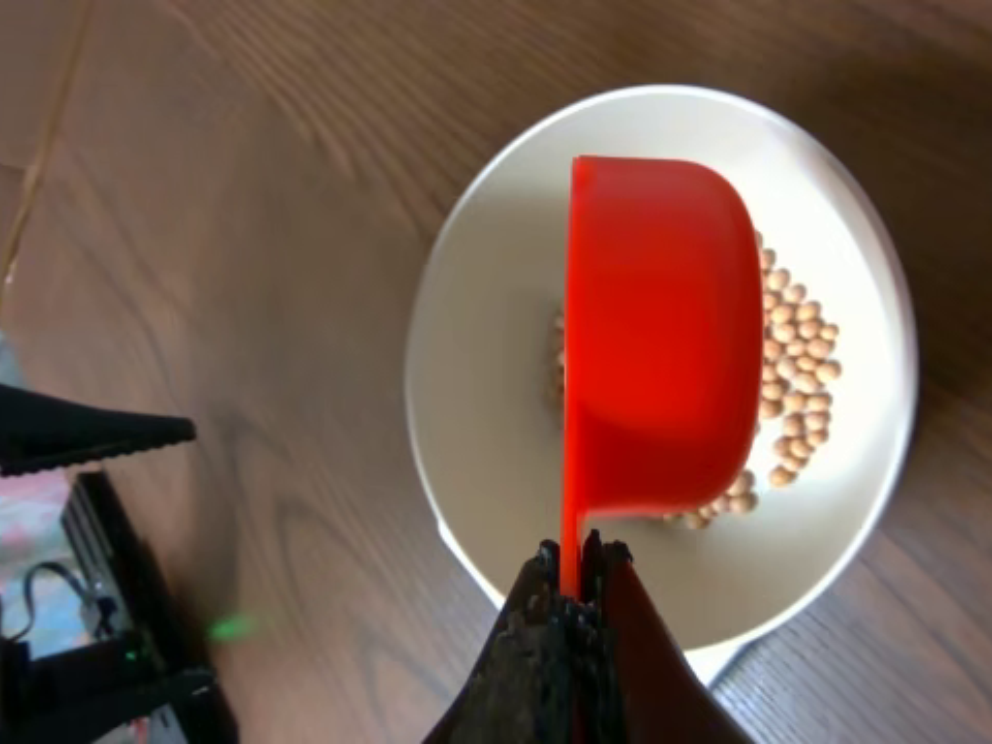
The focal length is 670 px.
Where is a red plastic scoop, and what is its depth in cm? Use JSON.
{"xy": [662, 298], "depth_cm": 9.3}
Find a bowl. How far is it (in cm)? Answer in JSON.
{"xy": [732, 575], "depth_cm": 21.0}
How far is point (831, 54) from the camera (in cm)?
26.6
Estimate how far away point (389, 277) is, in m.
0.408
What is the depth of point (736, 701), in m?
0.275
